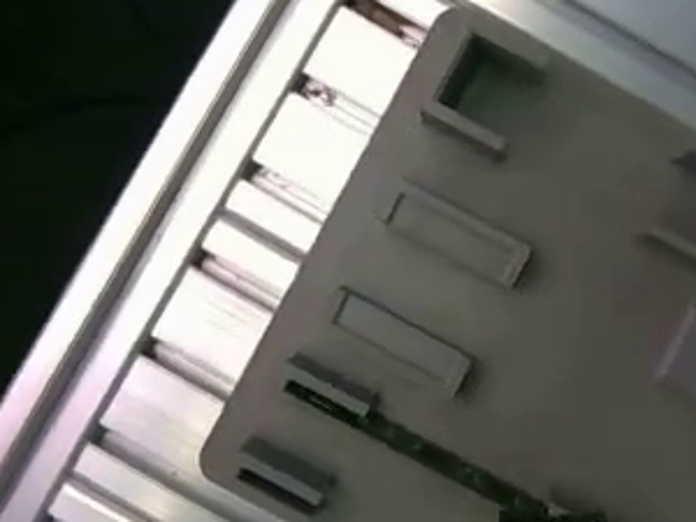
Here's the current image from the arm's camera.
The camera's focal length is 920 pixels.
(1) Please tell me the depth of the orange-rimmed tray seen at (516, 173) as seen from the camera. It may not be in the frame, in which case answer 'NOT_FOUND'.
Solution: NOT_FOUND
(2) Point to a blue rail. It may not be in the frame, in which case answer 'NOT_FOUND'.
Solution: NOT_FOUND
(3) i need the depth for the grey tray seen at (569, 305)
It may not be in the frame, in which case answer 'NOT_FOUND'.
Solution: Maybe 13.8 in.
